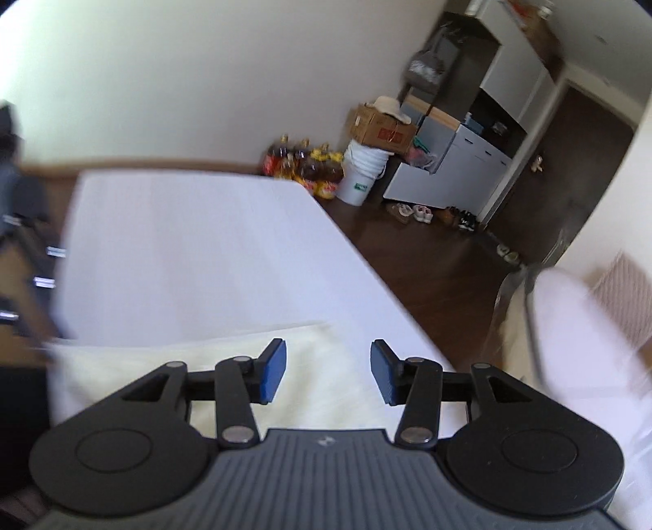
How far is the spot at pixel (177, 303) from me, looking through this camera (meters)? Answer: 0.25
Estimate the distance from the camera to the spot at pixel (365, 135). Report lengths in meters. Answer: 1.78
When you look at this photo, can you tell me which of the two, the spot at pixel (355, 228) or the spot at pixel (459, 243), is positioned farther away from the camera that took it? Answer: spot at pixel (459, 243)
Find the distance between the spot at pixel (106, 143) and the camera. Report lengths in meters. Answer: 1.23
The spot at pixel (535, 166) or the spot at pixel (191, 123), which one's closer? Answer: spot at pixel (191, 123)
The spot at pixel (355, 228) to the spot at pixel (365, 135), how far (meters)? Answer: 0.61
